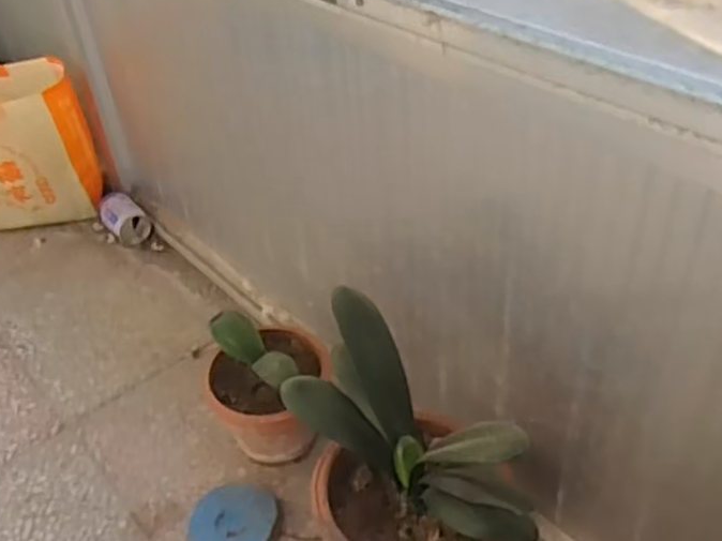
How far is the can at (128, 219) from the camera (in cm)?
135.5
